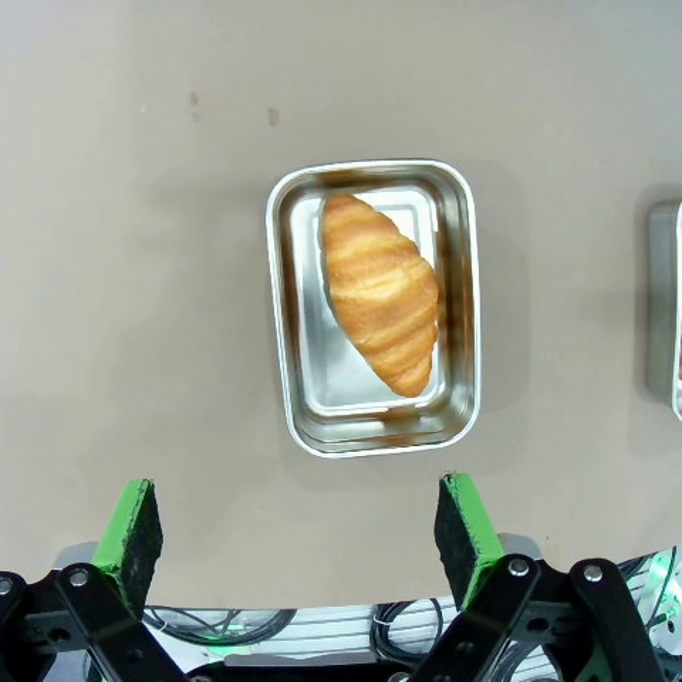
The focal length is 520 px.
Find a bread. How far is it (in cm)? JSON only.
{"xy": [384, 291], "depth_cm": 31.4}
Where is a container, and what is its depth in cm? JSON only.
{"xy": [343, 412], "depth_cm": 38.5}
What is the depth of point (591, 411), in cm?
37.5
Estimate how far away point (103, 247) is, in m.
0.365
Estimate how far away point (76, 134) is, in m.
0.346
